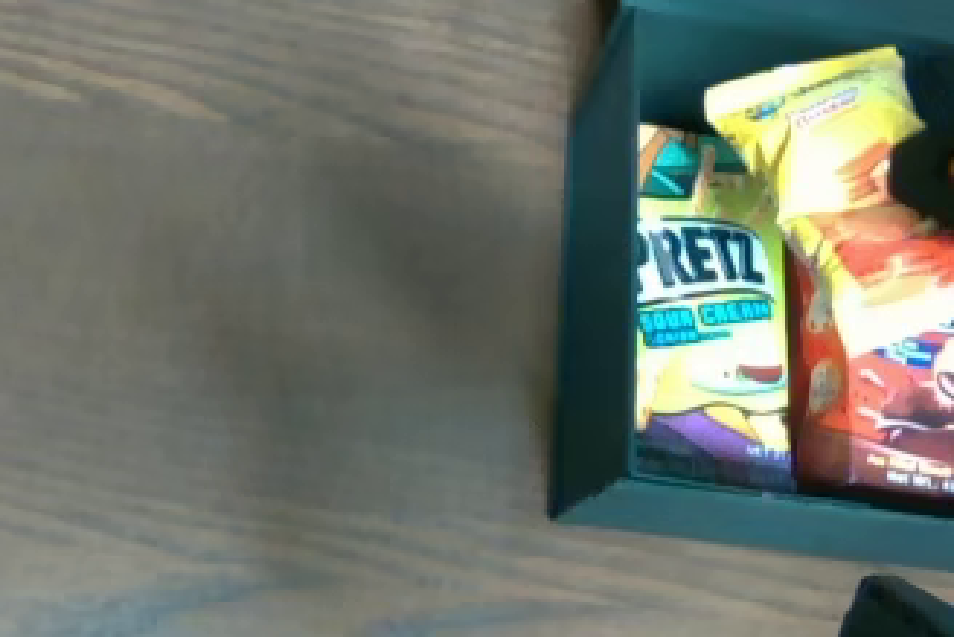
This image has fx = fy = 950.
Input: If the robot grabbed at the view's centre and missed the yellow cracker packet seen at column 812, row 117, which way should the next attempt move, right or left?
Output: Right.
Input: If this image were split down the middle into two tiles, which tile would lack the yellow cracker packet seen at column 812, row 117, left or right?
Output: Left.
